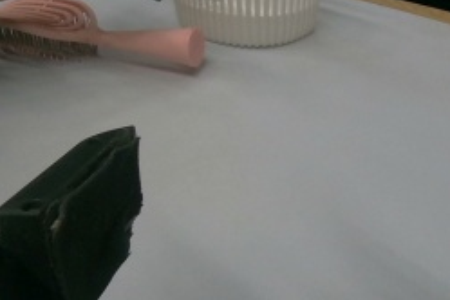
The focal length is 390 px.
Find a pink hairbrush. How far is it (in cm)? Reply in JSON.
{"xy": [85, 37], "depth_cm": 32.8}
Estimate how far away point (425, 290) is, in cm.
16.8
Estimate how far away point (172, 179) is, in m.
0.223
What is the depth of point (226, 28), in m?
0.352
